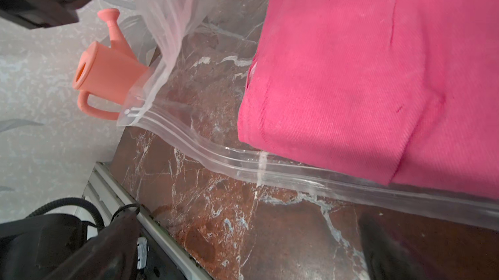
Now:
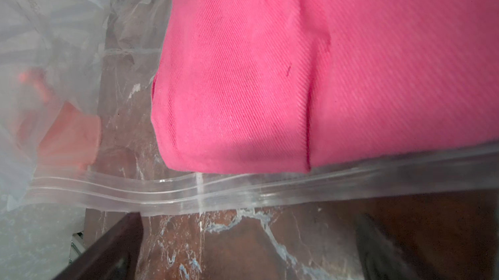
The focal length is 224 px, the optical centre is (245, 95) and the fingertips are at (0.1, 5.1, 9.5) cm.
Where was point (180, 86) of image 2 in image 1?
[281, 82]
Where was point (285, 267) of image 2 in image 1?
[337, 246]
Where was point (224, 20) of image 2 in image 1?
[339, 45]
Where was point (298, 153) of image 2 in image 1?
[390, 170]
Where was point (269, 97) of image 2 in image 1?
[372, 121]
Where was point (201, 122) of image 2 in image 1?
[299, 118]
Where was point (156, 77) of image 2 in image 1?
[256, 66]
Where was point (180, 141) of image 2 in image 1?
[269, 125]
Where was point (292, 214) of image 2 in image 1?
[353, 210]
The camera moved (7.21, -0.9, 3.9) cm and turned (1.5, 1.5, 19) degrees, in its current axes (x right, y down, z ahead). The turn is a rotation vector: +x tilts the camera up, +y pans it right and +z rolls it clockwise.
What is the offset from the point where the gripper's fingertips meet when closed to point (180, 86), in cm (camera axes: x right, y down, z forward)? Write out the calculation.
Match in image 1: (281, 82)
Lens distortion: small
With the camera's turn undone = (281, 82) rotated by (-1.5, -1.5, -19) degrees = (270, 78)
Disparity in x = 270 - 180 = 90 px
Pixels from centre = 270 - 245 = 25 px
Depth = (focal length · move right - pixels from centre · move ahead) / disparity = (224 · 7.21 - 25 · 3.9) / 90 = (1615.04 - 97.5) / 90 = 1517.54 / 90 = 16.9 cm
Right of the camera = (x - centre x) · depth / focal length = (180 - 245) · 16.9 / 224 = -4.9 cm
Down from the camera = (y - centre y) · depth / focal length = (86 - 95) · 16.9 / 224 = -0.7 cm
From the fingertips = (right, down, depth) - fingertips = (-4.9, -0.7, 16.9) - (0.1, 5.1, 9.5) = (-5.0, -5.8, 7.4) cm
Between the fingers? no
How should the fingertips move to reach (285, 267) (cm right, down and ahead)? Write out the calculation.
Match in image 1: (337, 246)
Lens distortion: small
With the camera's turn undone = (337, 246) rotated by (-1.5, -1.5, -19) degrees = (377, 215)
Disparity in x = 377 - 285 = 92 px
Pixels from centre = 377 - 245 = 132 px
Depth = (focal length · move right - pixels from centre · move ahead) / disparity = (224 · 7.21 - 132 · 3.9) / 92 = (1615.04 - 514.8) / 92 = 1100.24 / 92 = 12.0 cm
Right of the camera ≈ 2.2 cm
Down from the camera ≈ 8.6 cm
From the fingertips = (right, down, depth) - fingertips = (2.2, 8.6, 12.0) - (0.1, 5.1, 9.5) = (2.1, 3.5, 2.5) cm
Between the fingers? no
